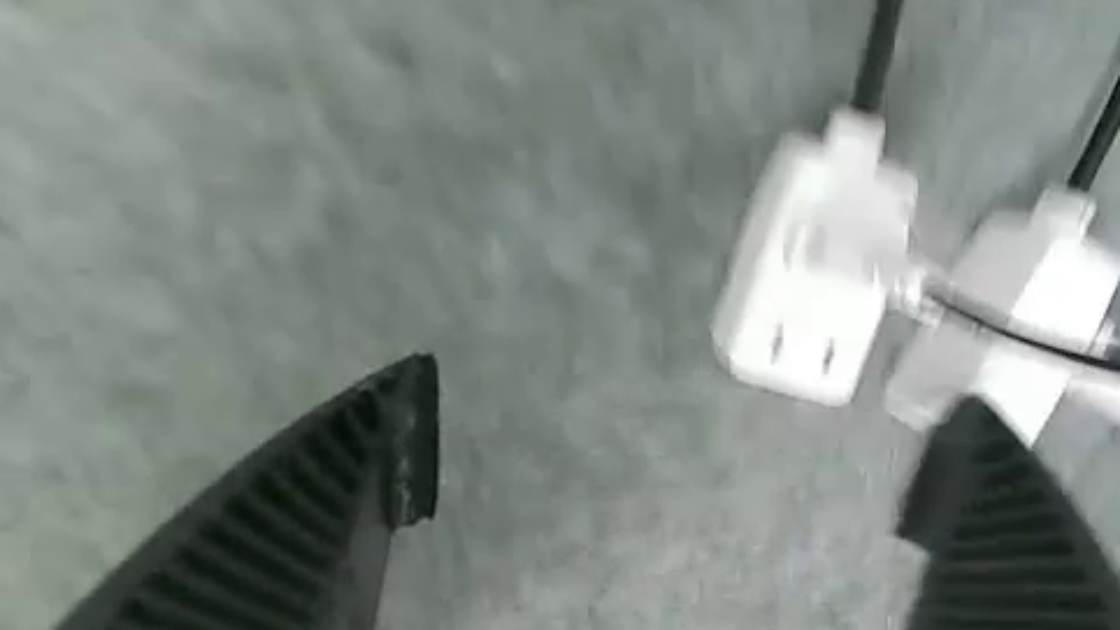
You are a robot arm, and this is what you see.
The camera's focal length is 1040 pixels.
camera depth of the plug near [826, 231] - 9 in
